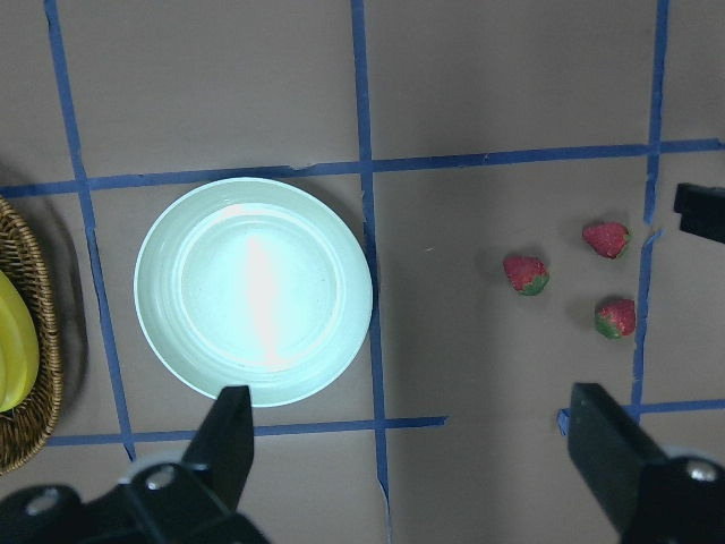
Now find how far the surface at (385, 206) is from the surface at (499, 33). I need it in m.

~0.163 meters

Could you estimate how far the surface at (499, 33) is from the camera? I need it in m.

~0.418 meters

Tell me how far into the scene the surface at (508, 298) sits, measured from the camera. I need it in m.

~0.469 meters

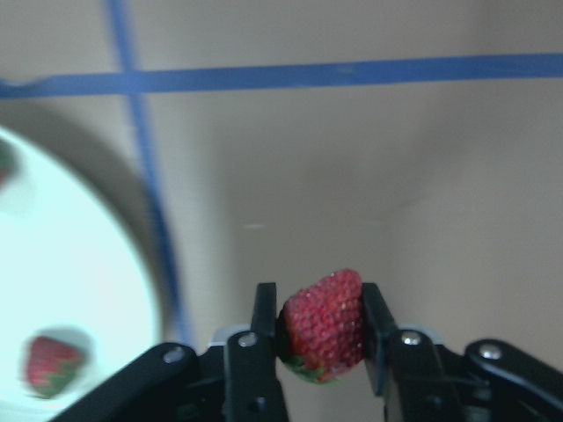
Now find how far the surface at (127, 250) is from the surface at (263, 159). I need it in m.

~0.080 meters

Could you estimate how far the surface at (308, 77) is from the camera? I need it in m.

~0.184 meters

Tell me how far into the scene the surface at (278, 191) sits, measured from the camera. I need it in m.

~0.204 meters

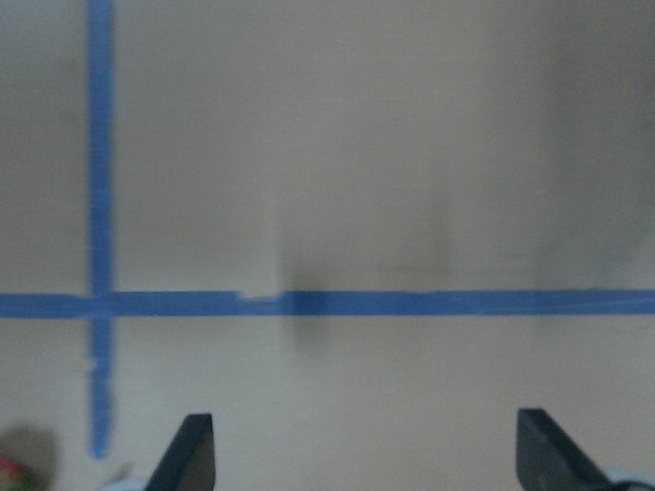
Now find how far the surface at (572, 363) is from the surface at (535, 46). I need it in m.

~0.125 meters

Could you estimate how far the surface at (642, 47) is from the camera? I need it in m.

~0.188 meters

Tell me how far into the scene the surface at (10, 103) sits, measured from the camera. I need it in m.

~0.187 meters

